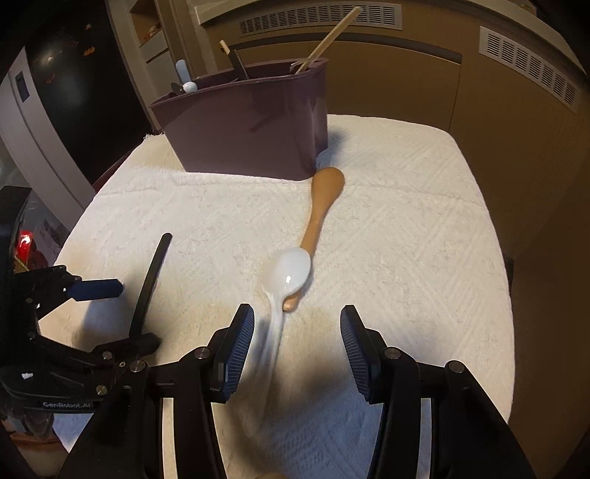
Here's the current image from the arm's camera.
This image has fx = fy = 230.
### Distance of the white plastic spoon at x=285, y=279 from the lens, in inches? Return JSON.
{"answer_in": 5.9}

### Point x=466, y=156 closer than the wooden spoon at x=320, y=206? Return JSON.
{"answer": false}

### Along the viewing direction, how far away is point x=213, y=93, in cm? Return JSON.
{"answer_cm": 15.0}

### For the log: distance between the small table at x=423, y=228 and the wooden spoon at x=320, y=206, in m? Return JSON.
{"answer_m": 0.089}

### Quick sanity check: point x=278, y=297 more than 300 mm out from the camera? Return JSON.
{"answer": false}

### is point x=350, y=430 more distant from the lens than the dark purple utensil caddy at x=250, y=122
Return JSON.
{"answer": false}

